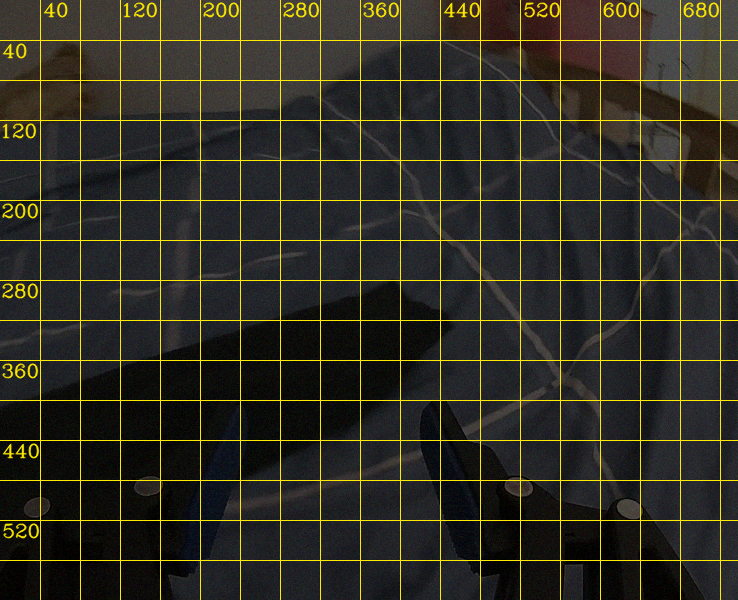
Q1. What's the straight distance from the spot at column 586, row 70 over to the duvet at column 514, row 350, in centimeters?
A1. 67.1

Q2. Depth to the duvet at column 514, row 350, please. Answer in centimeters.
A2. 33.5

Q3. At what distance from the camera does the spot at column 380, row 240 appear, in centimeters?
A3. 47.6

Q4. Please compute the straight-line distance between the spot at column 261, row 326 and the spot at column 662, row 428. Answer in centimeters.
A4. 34.9

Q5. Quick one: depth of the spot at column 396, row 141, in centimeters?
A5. 67.8

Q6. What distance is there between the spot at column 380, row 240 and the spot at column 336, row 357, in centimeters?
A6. 19.5

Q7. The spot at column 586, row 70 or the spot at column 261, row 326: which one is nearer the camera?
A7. spot at column 261, row 326

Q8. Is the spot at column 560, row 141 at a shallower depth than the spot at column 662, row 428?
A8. no

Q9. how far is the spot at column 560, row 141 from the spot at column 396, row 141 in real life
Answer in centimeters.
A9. 29.8

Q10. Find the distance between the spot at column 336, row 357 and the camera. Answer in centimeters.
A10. 32.5

